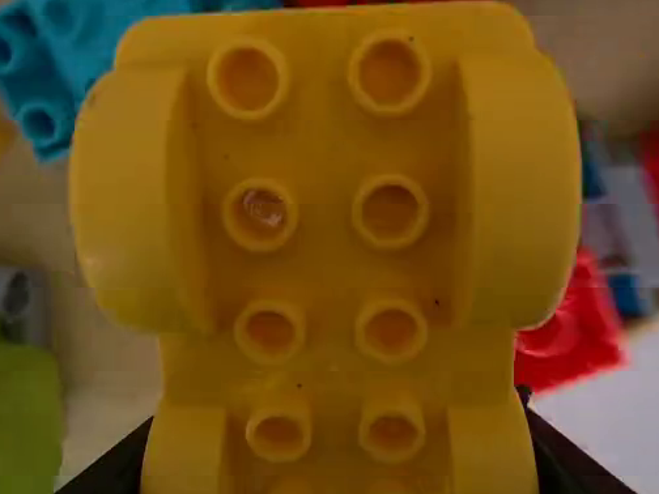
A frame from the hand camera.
<question>Which is closest to the camera between the yellow block at 326,260 and the spot at pixel 29,208?
[A] the yellow block at 326,260
[B] the spot at pixel 29,208</question>
<answer>[A] the yellow block at 326,260</answer>
<question>Along the viewing direction, how far away is the spot at pixel 228,162?
[A] 10.7 cm
[B] 6.7 cm
[C] 17.0 cm</question>
<answer>[B] 6.7 cm</answer>
<question>Would you say the spot at pixel 470,336 or the spot at pixel 127,412 is farther from the camera?
[A] the spot at pixel 127,412
[B] the spot at pixel 470,336</question>
<answer>[A] the spot at pixel 127,412</answer>
